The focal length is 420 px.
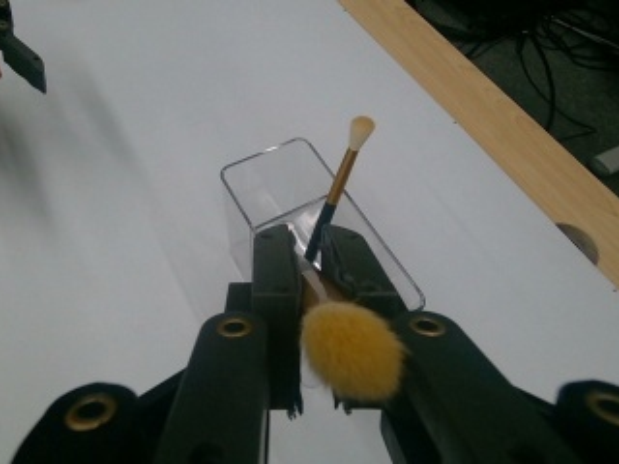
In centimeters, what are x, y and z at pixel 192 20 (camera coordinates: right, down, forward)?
(-13.4, -24.1, 46.6)

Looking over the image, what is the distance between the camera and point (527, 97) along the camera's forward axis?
1456 millimetres

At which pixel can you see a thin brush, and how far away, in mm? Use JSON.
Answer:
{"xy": [341, 178], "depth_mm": 244}

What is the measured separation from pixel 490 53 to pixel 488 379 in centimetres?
172.6

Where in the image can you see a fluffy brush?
[351, 350]

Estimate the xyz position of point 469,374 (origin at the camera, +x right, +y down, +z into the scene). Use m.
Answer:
(0.024, 0.021, 0.065)

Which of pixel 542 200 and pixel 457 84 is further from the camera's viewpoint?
pixel 457 84

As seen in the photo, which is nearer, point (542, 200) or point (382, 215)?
point (382, 215)

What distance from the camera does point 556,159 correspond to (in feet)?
1.475

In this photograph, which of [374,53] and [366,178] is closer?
[366,178]

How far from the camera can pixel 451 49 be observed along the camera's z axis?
0.516 m

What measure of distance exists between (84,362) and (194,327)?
0.080 meters

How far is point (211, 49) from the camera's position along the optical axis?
446 millimetres

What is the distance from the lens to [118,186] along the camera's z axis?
0.352m

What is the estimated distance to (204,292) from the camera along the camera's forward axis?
1.038 feet

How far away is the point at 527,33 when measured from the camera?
159.7 centimetres

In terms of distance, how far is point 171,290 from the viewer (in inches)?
12.35

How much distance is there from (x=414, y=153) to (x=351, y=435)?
0.254m

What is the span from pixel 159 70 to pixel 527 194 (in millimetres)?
386
